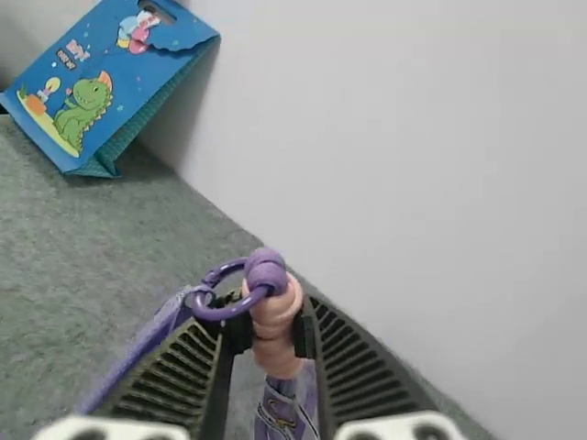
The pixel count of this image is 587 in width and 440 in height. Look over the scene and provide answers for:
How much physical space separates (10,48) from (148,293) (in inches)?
25.74

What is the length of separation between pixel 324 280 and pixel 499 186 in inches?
9.35

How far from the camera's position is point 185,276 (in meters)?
0.470

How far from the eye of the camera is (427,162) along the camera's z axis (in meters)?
0.433

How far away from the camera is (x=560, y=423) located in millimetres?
415

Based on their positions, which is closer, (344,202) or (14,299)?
(14,299)

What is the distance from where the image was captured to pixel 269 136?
0.530 meters

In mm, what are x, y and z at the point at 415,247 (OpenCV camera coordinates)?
(126, 29, 458)

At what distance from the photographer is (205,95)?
1.870 feet

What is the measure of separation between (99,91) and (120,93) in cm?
3.1

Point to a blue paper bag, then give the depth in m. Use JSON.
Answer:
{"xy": [102, 87], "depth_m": 0.533}

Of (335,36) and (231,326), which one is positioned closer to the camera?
(231,326)

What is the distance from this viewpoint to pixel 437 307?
1.511 feet

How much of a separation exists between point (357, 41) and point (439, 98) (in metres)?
0.110

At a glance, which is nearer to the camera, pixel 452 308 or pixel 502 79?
pixel 502 79

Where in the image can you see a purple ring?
(228, 291)

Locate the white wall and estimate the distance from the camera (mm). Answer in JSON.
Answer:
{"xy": [413, 137], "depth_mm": 435}

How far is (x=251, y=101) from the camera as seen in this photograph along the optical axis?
1.747 ft

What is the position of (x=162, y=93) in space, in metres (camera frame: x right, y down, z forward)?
(-0.177, -0.162, 0.528)

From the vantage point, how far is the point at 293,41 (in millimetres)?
484
